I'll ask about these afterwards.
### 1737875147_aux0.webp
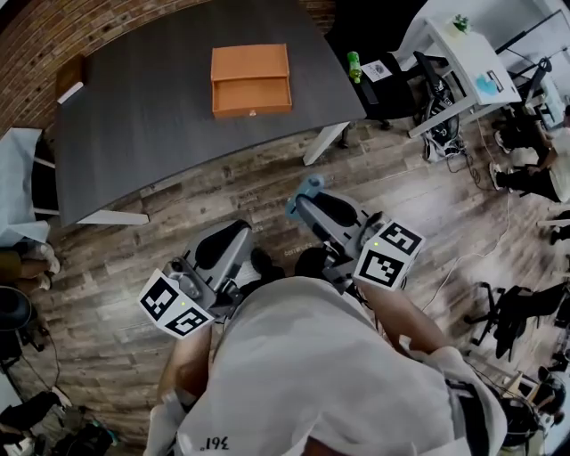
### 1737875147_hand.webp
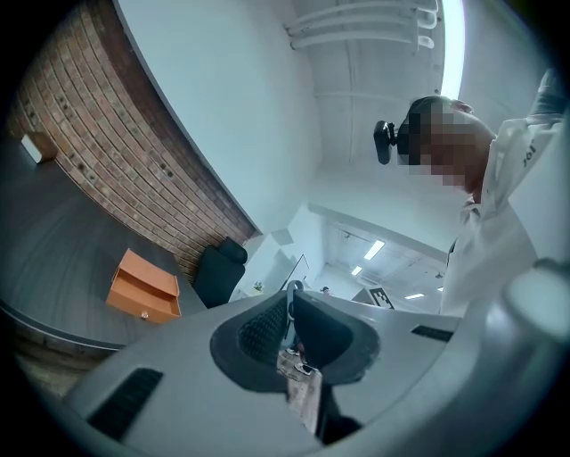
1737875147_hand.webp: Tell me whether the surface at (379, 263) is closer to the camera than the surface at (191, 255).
no
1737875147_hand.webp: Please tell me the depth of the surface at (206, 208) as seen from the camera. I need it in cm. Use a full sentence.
Looking through the camera, the surface at (206, 208) is about 100 centimetres away.
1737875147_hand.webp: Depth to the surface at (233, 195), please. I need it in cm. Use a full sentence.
From where the picture was taken, the surface at (233, 195) is about 104 centimetres away.
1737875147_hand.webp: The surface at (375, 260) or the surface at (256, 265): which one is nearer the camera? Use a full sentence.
The surface at (375, 260) and the surface at (256, 265) differ in depth, and the closer of them is the surface at (256, 265).
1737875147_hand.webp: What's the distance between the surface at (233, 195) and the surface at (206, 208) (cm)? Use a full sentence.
The vector from the surface at (233, 195) to the surface at (206, 208) has a length of 24 centimetres.
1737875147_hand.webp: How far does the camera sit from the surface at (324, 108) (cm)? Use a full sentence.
Seen from the camera, the surface at (324, 108) lies at a depth of 143 centimetres.
